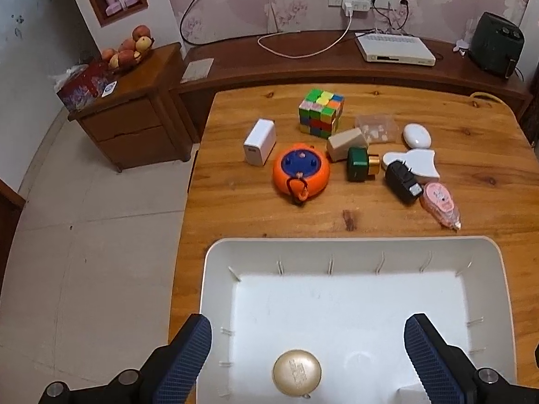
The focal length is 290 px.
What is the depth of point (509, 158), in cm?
42.1
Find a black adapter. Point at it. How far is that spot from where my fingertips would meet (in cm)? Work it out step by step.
Where the fingertips would meet: pixel (304, 316), depth ≈ 13.1 cm
Black adapter: pixel (403, 181), depth ≈ 35.8 cm
Forward = object depth − fingertip depth = 35.8 − 13.1 = 22.7 cm
Right of the fingertips ≈ 13.1 cm
Down from the fingertips ≈ -11.6 cm
Straight-line distance = √(forward² + right² + down²) = √(22.7² + 13.1² + (-11.6)²) = 28.7 cm
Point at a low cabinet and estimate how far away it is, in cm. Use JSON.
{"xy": [397, 65], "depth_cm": 98.6}
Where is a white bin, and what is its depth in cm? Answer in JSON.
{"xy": [486, 251], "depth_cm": 27.5}
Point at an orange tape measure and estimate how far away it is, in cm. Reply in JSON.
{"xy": [301, 169], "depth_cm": 36.6}
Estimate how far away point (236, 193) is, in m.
0.396
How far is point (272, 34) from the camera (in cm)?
113.1
